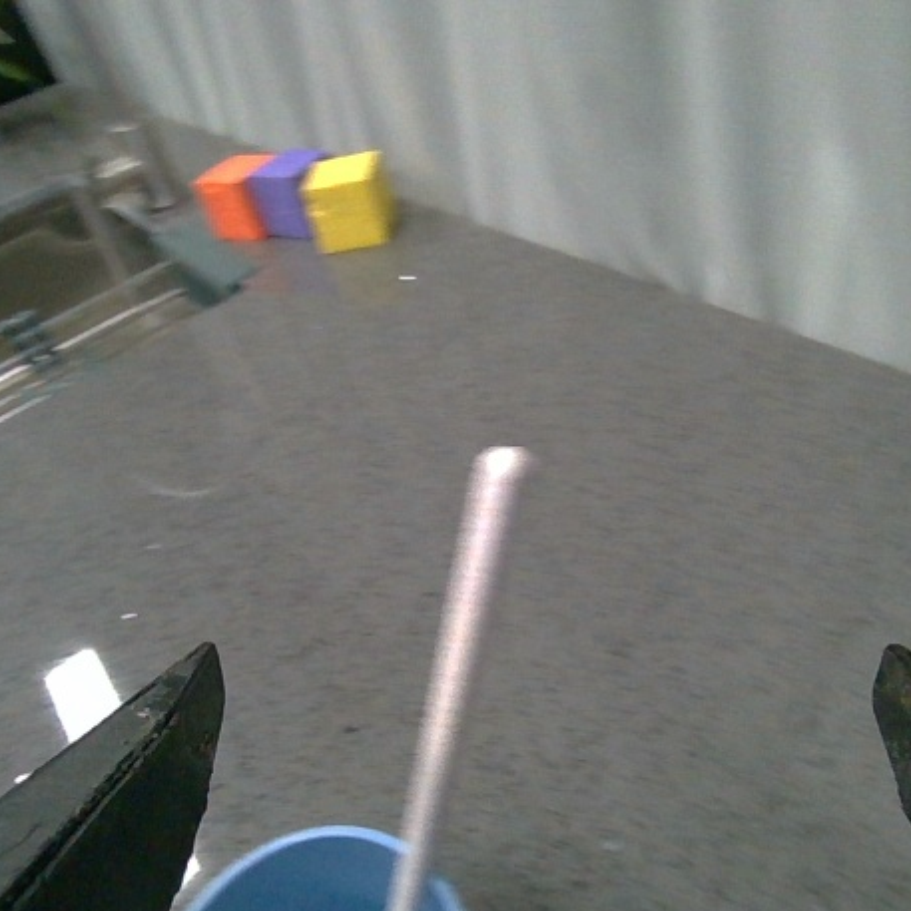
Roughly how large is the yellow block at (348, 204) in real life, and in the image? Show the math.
Physical span ≈ 8.2 cm
Edges: (339, 156), (357, 248)
Span in the image = √((357 − 339)² + (248 − 156)²) = 94 px
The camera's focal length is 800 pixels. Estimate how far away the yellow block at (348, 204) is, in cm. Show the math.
Depth = focal length × physical span / span in the image = 800 × 8.2 / 94 = 69.8 cm
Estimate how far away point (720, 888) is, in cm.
26.5
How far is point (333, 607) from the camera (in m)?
0.400
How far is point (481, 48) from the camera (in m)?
0.569
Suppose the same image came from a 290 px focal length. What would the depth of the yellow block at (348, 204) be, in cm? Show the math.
Depth = focal length × physical span / span in the image = 290 × 8.2 / 94 = 25.3 cm
